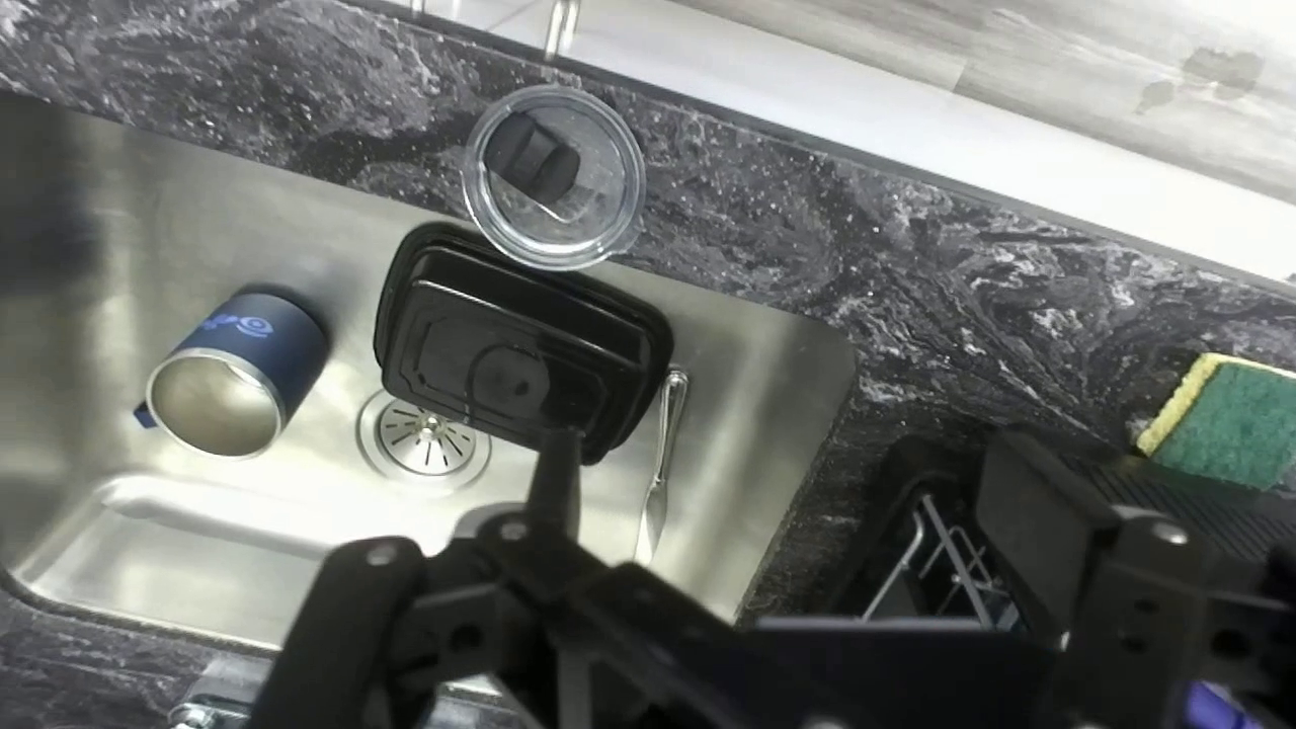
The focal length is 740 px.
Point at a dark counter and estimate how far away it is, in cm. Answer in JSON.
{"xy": [729, 218], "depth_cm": 38.0}
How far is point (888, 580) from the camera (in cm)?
50.3
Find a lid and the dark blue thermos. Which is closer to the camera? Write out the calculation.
Lid: pixel (553, 179), depth ≈ 37.8 cm
Dark blue thermos: pixel (249, 370), depth ≈ 51.1 cm
Depths: 37.8 < 51.1
Closer to the camera: lid
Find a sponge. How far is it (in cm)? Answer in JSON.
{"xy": [1226, 421], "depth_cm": 45.3}
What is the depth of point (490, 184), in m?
0.389
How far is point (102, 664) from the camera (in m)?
0.678
